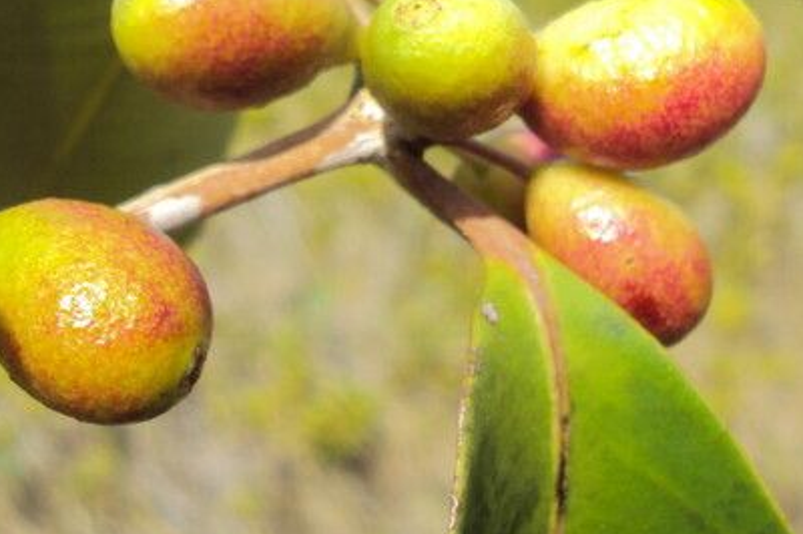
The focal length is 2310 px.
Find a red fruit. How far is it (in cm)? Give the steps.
Location: (647, 75)
Opposite edges: (522, 115), (761, 37)
Span in pixels = √((761 − 522)² + (115 − 37)²) = 251 px
True span ≈ 1.6 cm
Distance from the camera = focal length × true span / span in pixels = 2310 × 1.6 / 251 = 14.7 cm
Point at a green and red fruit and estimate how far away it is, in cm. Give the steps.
Location: (231, 19)
Opposite edges: (111, 21), (352, 17)
Span in pixels = √((352 − 111)² + (21 − 17)²) = 241 px
True span ≈ 1.6 cm
Distance from the camera = focal length × true span / span in pixels = 2310 × 1.6 / 241 = 15.3 cm
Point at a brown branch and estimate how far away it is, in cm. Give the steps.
Location: (268, 167)
Opposite edges: (125, 211), (384, 121)
Span in pixels = √((384 − 125)² + (211 − 121)²) = 274 px
True span ≈ 1.8 cm
Distance from the camera = focal length × true span / span in pixels = 2310 × 1.8 / 274 = 15.2 cm
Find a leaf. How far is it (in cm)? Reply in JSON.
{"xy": [607, 494], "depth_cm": 14.3}
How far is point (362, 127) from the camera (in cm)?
15.1
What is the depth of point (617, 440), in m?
0.143
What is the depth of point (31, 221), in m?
0.139
